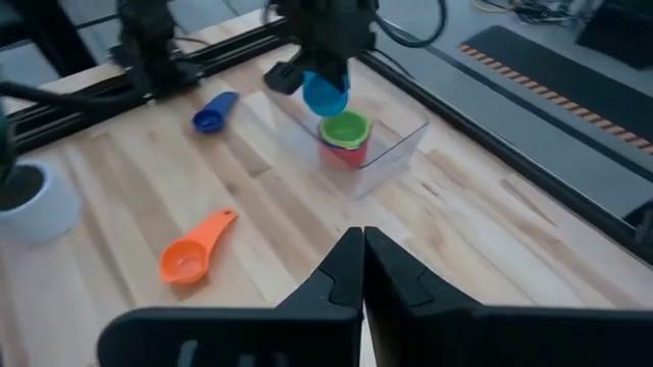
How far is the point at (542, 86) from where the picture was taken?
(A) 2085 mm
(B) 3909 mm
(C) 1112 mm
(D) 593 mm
A
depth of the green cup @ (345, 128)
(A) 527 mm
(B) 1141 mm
A
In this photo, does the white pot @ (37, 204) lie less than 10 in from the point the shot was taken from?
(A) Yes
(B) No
B
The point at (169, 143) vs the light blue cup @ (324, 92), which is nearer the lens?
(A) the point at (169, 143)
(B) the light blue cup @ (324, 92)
B
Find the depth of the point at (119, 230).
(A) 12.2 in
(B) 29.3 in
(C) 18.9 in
C
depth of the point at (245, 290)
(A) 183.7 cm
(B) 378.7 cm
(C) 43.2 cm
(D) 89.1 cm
C
